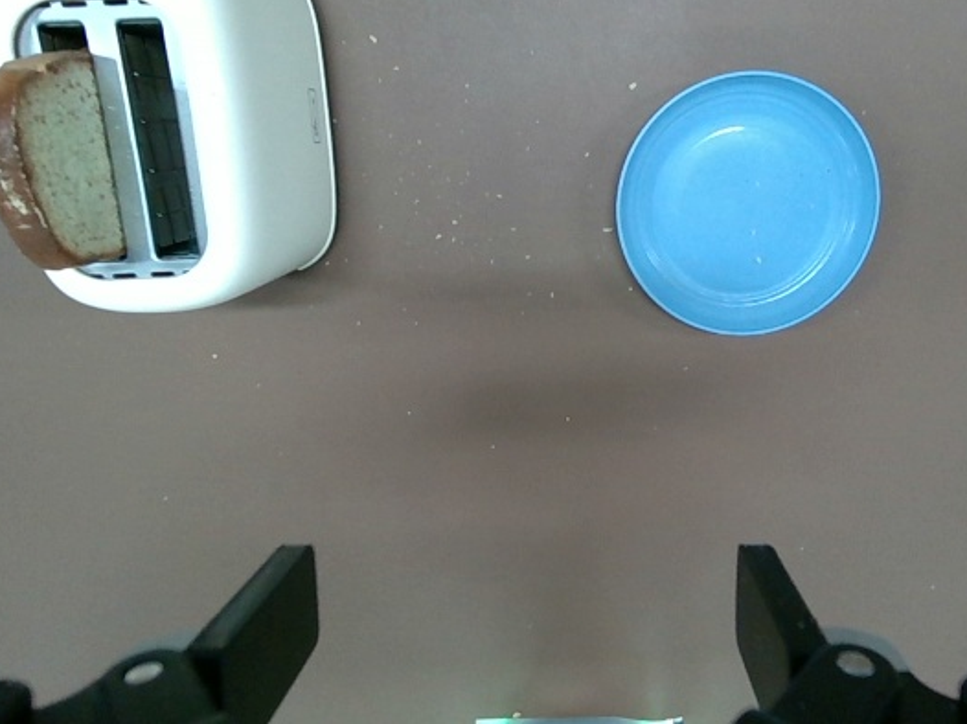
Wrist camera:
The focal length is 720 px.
(1) Suppose I mirror this picture across its horizontal axis. Would the toaster then appear on the left or right?
1) left
2) right
Solution: 1
(2) I want to add a text label beside the toaster on its side away from the gripper. Should it go to the right or left of the toaster?
1) right
2) left
Solution: 2
